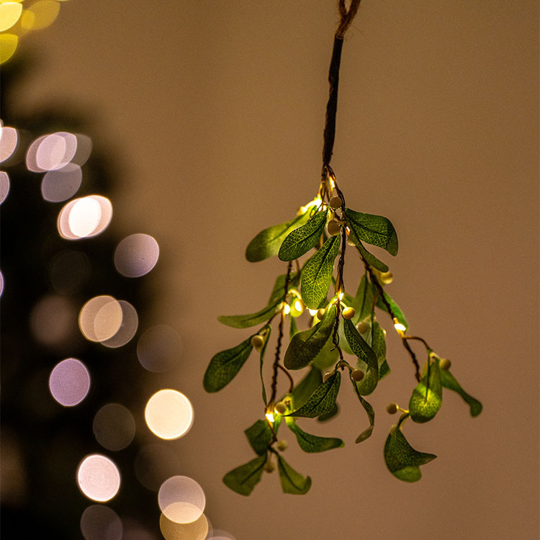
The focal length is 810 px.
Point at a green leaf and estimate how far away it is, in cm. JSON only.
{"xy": [261, 359], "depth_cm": 55.2}
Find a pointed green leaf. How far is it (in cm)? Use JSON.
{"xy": [363, 358], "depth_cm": 49.6}
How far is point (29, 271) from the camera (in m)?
0.74
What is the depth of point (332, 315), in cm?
50.3
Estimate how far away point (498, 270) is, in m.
0.82
